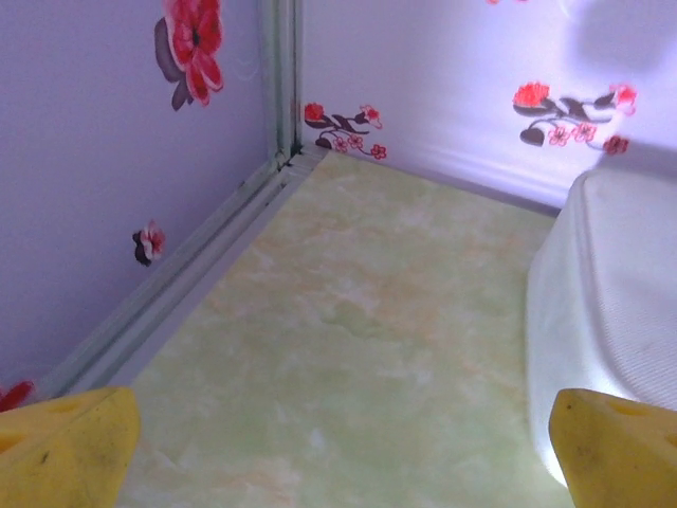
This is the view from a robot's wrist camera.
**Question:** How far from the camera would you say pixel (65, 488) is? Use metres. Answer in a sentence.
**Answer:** The camera is separated from pixel (65, 488) by 0.071 m.

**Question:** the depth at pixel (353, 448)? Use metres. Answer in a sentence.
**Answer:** The camera is separated from pixel (353, 448) by 0.262 m.

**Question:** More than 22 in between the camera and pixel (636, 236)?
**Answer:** No

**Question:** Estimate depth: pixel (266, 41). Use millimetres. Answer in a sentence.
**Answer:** In camera coordinates, pixel (266, 41) has a depth of 439 mm.

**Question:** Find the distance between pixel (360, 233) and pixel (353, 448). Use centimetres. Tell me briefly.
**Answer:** Straight-line distance, pixel (360, 233) to pixel (353, 448): 20.0 cm.

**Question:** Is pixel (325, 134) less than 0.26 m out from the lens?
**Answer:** No

